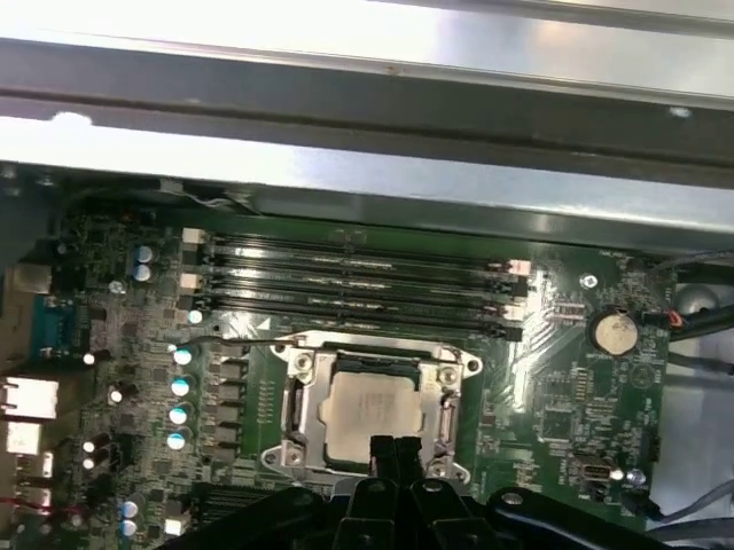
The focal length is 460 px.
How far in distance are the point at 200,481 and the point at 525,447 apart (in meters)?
0.16

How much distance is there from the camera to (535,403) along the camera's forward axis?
0.22 m

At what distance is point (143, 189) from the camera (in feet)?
0.56

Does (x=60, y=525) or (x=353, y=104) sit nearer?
(x=353, y=104)

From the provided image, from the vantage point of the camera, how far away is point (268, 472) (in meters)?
0.22

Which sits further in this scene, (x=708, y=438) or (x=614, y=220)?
(x=708, y=438)

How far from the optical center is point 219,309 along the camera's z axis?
8.67 inches

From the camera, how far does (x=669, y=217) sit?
7.2cm

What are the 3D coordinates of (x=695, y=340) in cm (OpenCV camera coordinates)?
(17.5, 3.2, 23.8)

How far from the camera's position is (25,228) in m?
0.17

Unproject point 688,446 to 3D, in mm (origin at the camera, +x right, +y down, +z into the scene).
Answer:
(171, 88, 238)

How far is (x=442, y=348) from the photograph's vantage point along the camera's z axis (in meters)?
0.22

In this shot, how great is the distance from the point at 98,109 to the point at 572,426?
0.765 feet

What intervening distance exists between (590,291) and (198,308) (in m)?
0.19

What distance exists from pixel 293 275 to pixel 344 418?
0.238ft

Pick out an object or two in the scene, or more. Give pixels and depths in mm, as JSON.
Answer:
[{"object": "coin battery", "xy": [614, 332], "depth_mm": 216}, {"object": "cpu cover", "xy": [379, 347], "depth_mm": 220}]

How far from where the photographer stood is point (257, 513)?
10.2cm

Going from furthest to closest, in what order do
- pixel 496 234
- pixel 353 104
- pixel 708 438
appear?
pixel 708 438 > pixel 496 234 > pixel 353 104
